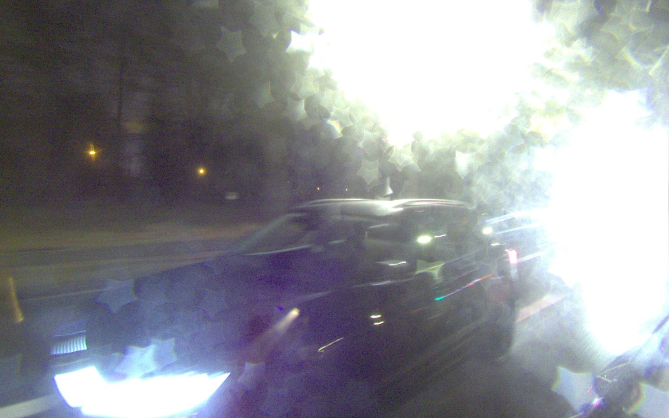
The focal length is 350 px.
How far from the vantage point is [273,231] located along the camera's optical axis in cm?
335

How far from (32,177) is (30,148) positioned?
1.15 m

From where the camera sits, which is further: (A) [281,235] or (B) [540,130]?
(B) [540,130]

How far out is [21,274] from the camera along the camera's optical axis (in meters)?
5.83

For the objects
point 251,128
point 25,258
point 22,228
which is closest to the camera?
point 25,258

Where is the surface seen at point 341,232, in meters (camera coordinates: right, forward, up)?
(0.12, 3.77, -0.28)

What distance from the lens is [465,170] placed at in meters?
21.4

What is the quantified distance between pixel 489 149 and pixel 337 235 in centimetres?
1667

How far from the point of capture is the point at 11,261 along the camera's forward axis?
23.1 feet

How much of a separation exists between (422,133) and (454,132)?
2.22 meters

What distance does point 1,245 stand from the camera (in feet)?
28.9

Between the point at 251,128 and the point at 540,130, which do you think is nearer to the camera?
the point at 251,128

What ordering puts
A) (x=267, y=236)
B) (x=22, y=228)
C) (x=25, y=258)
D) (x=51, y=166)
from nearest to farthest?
(x=267, y=236) → (x=25, y=258) → (x=22, y=228) → (x=51, y=166)

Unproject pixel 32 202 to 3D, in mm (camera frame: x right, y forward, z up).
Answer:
(-12631, 14701, 117)

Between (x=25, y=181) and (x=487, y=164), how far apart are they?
2294 centimetres

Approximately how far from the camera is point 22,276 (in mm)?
5770

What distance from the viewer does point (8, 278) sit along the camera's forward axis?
18.3 feet

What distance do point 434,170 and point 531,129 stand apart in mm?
8301

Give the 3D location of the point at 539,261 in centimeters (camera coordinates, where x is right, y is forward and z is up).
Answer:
(553, 912, -144)

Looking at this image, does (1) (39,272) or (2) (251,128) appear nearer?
(1) (39,272)

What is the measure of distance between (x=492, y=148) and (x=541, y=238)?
22.3 ft

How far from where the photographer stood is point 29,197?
14.7 meters

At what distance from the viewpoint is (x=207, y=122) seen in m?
9.95
